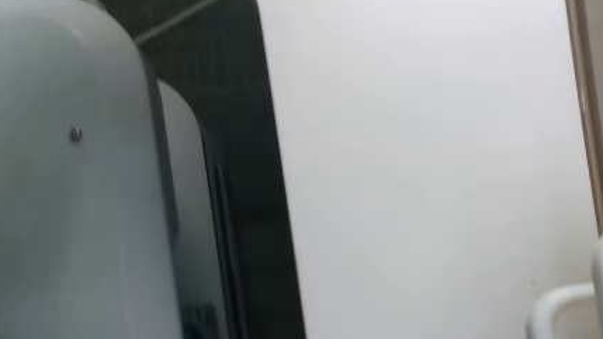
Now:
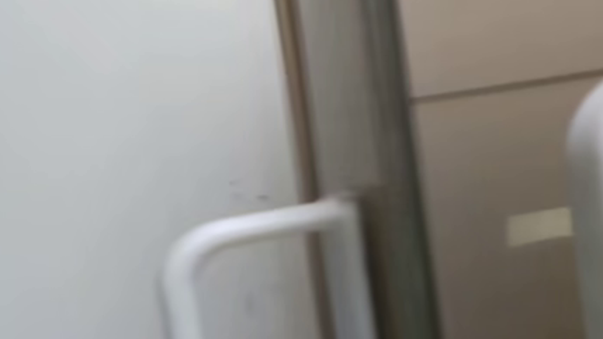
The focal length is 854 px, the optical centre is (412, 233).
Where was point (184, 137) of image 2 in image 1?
[499, 240]
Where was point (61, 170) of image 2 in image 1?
[408, 264]
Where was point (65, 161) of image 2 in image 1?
[412, 257]
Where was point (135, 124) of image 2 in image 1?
[463, 230]
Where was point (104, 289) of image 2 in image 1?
out of view
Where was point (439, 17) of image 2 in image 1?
out of view
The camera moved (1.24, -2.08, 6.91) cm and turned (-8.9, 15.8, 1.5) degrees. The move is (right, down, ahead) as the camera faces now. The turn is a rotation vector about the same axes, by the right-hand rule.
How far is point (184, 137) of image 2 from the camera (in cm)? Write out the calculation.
Match in image 1: (499, 240)
Lens distortion: small
Without the rotation = (499, 240) rotated by (8.9, -15.8, -1.5) degrees = (259, 106)
Shift in x = 259 − 184 = 75 px
Pixels from centre = 259 − 412 = -153 px
Depth = (focal length × move right − pixels from centre × move ahead) / shift = (854 × 1.24 − (-153) × 6.91) / 75 = (1058.96 − (-1057.23)) / 75 = 2116.19 / 75 = 28.2 cm
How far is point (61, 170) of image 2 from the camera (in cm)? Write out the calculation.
Match in image 1: (408, 264)
Lens distortion: small
Without the rotation = (408, 264) rotated by (8.9, -15.8, -1.5) degrees = (164, 132)
Shift in x = 164 − 61 = 103 px
Pixels from centre = 164 − 412 = -248 px
Depth = (focal length × move right − pixels from centre × move ahead) / shift = (854 × 1.24 − (-248) × 6.91) / 103 = (1058.96 − (-1713.68)) / 103 = 2772.64 / 103 = 26.9 cm
